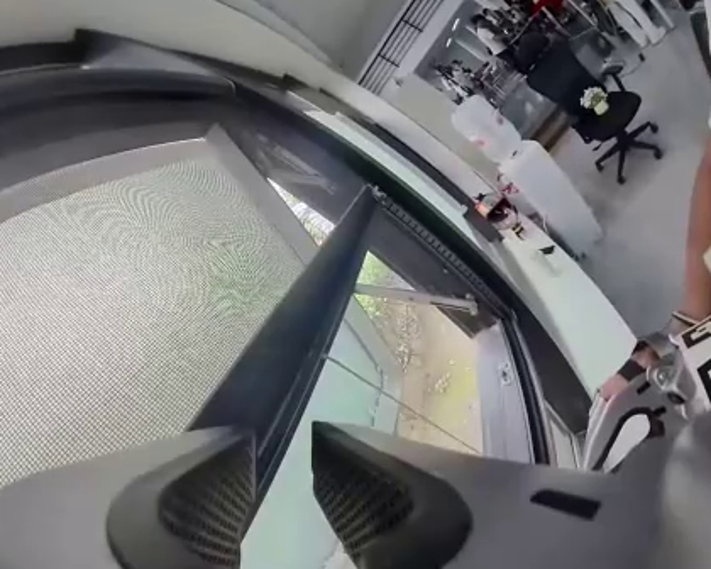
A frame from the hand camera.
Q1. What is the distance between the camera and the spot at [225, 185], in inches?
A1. 18.1 inches

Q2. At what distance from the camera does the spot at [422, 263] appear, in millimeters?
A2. 568 millimeters

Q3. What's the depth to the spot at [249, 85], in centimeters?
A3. 45.4 centimeters

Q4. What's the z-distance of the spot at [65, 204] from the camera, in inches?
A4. 7.2 inches

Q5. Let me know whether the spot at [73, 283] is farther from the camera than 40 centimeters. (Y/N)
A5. N

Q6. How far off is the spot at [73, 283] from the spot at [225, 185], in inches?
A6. 14.0 inches

